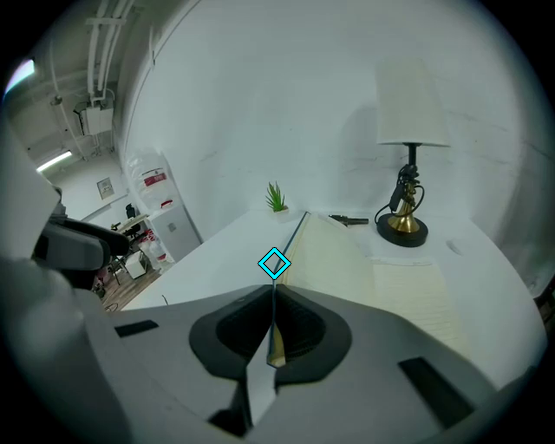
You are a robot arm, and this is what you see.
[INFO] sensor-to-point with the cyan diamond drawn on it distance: 28.6 cm
